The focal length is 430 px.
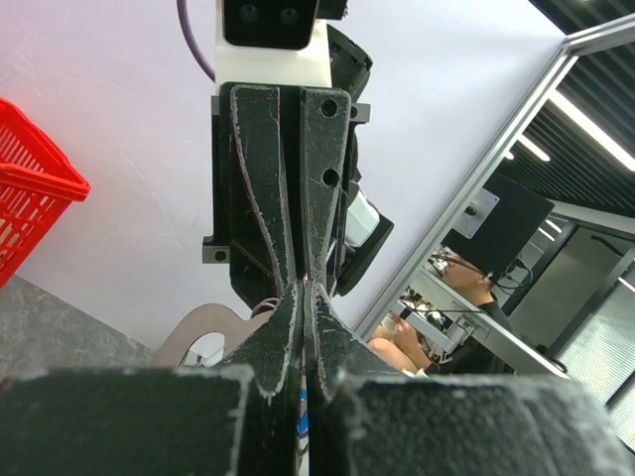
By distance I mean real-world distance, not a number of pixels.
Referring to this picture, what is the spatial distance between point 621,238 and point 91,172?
553.5 centimetres

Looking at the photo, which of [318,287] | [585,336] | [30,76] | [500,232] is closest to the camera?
[318,287]

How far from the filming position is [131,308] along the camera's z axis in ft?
2.73

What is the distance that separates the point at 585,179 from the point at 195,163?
4.92 m

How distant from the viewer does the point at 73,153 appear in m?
0.77

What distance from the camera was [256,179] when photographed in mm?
189

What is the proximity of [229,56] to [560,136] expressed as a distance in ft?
15.29

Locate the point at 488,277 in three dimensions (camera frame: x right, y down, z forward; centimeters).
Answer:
(39.4, 9.1, 99.5)

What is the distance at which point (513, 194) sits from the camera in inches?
38.23

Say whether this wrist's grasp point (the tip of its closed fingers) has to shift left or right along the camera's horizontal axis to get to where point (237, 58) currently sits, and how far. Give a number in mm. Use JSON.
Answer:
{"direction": "left", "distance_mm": 35}

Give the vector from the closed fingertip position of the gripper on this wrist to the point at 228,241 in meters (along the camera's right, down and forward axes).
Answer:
(-0.043, -0.017, 0.078)

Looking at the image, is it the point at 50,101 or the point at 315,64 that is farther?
the point at 50,101

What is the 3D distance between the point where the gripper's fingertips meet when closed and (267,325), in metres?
0.05

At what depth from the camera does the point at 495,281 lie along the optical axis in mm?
991

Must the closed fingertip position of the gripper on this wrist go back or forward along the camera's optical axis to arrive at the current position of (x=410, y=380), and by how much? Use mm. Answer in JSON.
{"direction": "back", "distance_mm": 116}

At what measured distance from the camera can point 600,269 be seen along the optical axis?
15.743 ft

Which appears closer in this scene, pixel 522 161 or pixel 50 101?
pixel 50 101

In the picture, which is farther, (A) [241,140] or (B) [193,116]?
(B) [193,116]

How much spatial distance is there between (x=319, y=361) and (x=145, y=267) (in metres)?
0.81

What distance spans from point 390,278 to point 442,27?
1.598 feet

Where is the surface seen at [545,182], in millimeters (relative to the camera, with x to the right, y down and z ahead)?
(2784, -674, 5272)

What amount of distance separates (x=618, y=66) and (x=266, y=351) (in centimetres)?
361.9

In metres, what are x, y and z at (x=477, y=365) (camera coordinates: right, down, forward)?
(0.568, 0.454, 1.526)

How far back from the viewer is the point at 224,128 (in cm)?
20.5

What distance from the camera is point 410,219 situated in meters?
0.86

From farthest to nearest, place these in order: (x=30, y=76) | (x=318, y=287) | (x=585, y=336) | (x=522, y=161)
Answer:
(x=522, y=161), (x=585, y=336), (x=30, y=76), (x=318, y=287)

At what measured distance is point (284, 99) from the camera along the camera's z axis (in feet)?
0.67
